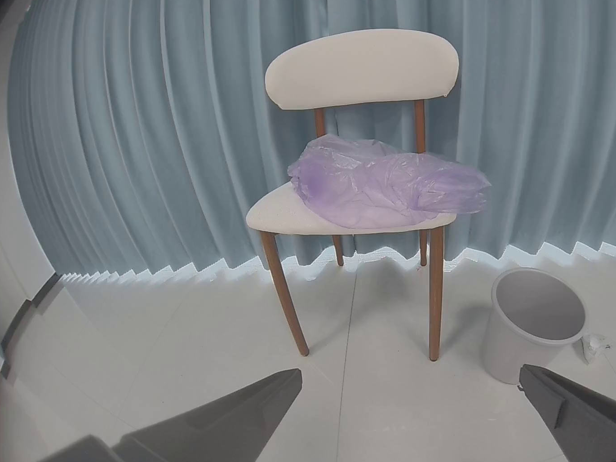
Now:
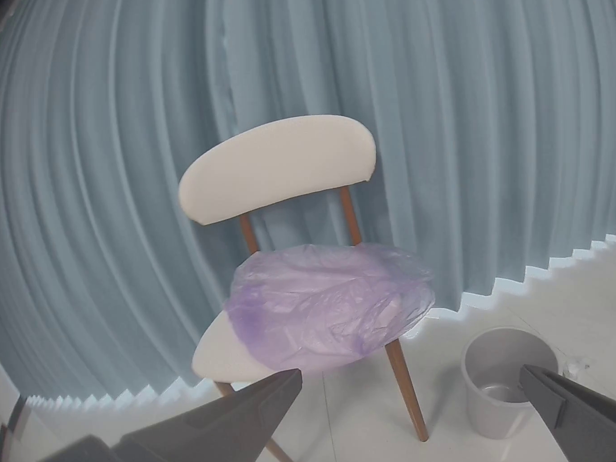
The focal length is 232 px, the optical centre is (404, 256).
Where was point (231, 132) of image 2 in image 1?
[322, 34]
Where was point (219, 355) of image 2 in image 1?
[272, 209]
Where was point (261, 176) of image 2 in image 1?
[345, 74]
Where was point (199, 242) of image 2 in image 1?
[272, 129]
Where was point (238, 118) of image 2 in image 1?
[329, 24]
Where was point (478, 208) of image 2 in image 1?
[545, 161]
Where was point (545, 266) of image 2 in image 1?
[596, 247]
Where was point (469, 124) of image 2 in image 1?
[554, 75]
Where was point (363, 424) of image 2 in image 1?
[381, 330]
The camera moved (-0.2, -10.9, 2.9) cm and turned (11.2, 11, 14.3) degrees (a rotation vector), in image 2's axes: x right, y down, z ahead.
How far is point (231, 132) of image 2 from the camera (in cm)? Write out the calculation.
In image 1: (322, 34)
Lens distortion: too large to triangulate
Estimated depth: about 48.5 cm
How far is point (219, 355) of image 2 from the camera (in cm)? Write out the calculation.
In image 1: (272, 209)
Lens distortion: too large to triangulate
Estimated depth: about 30.1 cm
